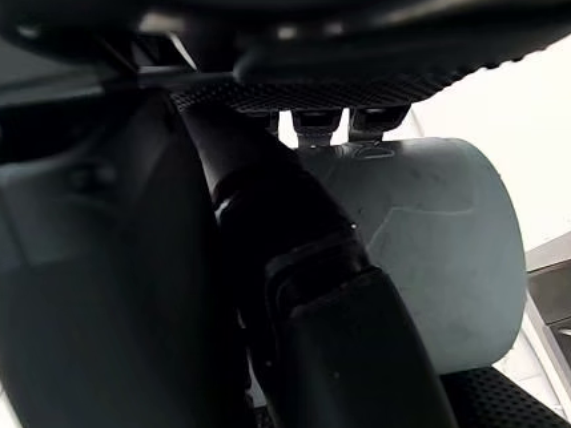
[INFO] the cup located at column 435, row 235 z distance from camera: 88 mm
[INFO] the point at column 352, row 97 z distance from camera: 81 mm
[INFO] the point at column 127, row 379 z distance from camera: 53 mm
[INFO] the point at column 301, row 107 z distance from camera: 86 mm
[INFO] the point at column 77, row 202 z distance from camera: 48 mm
[INFO] the point at column 256, row 107 z distance from camera: 85 mm
